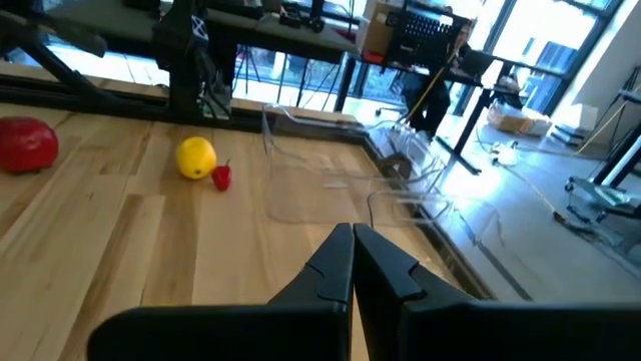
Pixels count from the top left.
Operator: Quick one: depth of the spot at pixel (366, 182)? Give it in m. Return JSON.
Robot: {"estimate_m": 0.58}
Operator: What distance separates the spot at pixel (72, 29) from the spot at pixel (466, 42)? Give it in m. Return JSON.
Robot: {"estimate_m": 2.57}
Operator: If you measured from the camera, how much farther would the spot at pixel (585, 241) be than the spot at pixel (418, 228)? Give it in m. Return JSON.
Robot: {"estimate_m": 1.96}
